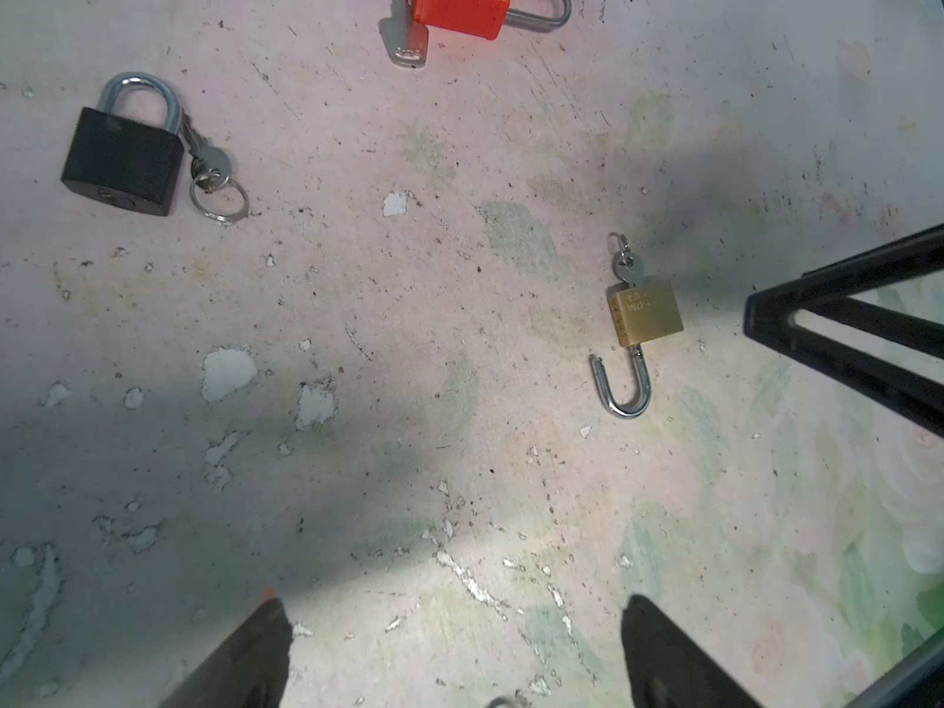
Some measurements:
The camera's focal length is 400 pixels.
How far do the fingertips need to slide left or right to match up with the black padlock located at (x=120, y=161)? In metres, please. Digits only. Count left as positive.

0.119

Give the up/down error between the gripper's forward axis and the black padlock located at (x=120, y=161), measured in the wrist camera view. In metres, please. Digits only. Use signs: + is down.

-0.092

How far from the camera would you say the black padlock located at (x=120, y=161) is? In metres, please. Digits only.

0.145

